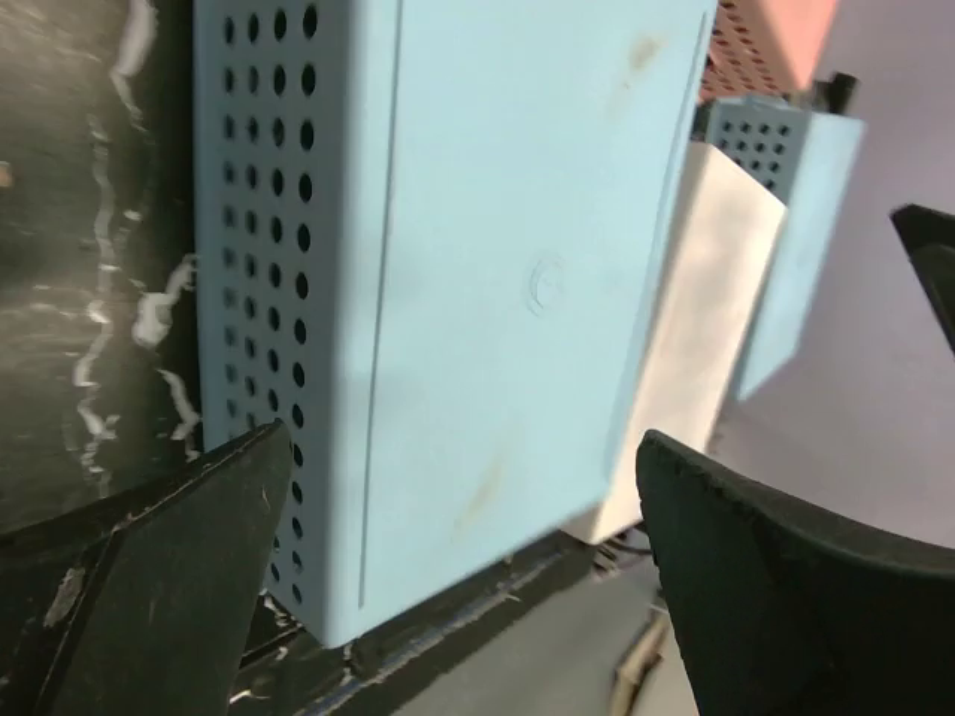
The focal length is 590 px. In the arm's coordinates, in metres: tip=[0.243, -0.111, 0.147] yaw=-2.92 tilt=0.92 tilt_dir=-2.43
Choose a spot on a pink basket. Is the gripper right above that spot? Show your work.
Pink basket: pixel (767, 41)
Going straight down, the gripper lands at: (340, 375)
Offset right in the image ~ 0.351 m
Offset up in the image ~ 0.095 m
Image right, in the arm's axes = (cos(yaw), sin(yaw)) = (cos(-2.92), sin(-2.92)) = (-0.976, -0.220)
Image up, in the arm's axes = (-sin(yaw), cos(yaw)) = (0.220, -0.976)
Move = offset right * image right + offset up * image up = 0.351 * (-0.976, -0.220) + 0.095 * (0.220, -0.976) = (-0.322, -0.170) m
Target = tip + move = (0.243, -0.111) + (-0.322, -0.170) = (-0.079, -0.281) m
Distance to move = sqrt((-0.322)**2 + (-0.170)**2) = 0.364 m
Lined up (within 0.02 m)? 0.364 >= 0.02, so no
